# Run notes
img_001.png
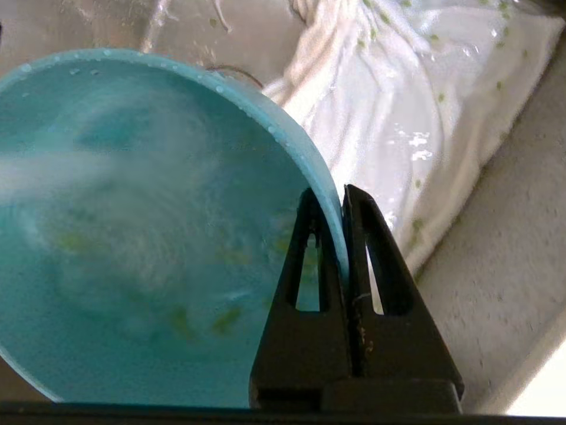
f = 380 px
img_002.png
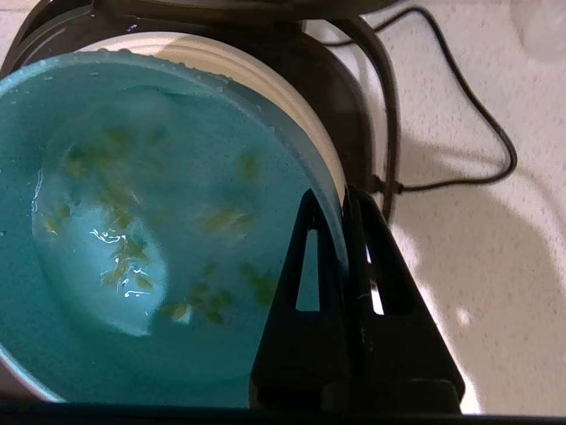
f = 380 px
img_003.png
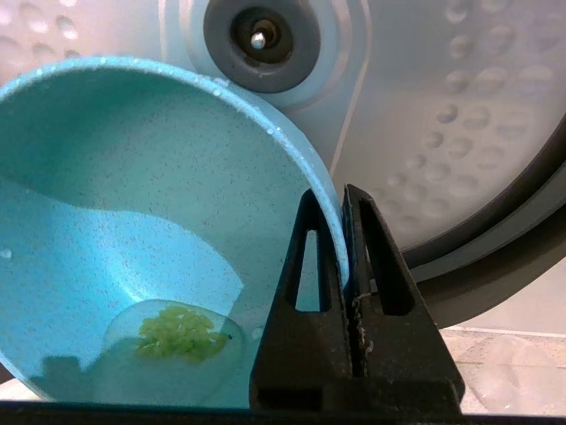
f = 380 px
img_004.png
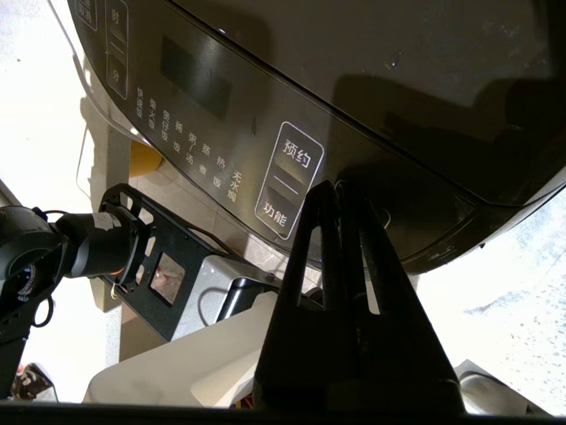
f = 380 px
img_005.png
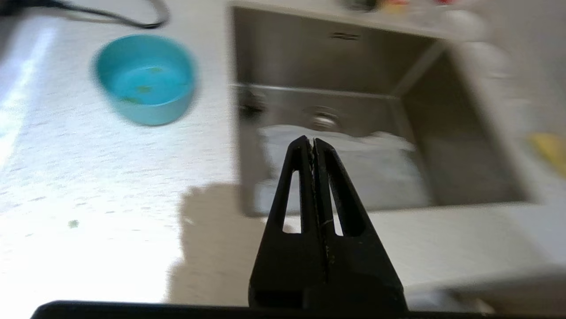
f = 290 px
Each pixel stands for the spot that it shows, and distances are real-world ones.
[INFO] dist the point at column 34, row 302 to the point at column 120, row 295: 7.1 cm
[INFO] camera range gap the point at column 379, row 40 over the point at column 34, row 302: 36.3 cm
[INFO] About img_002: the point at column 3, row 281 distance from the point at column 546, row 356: 45.2 cm
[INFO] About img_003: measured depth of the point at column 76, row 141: 14.3 cm
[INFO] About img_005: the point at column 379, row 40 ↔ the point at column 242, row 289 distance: 56.9 cm
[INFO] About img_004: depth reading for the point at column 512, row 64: 8.2 cm
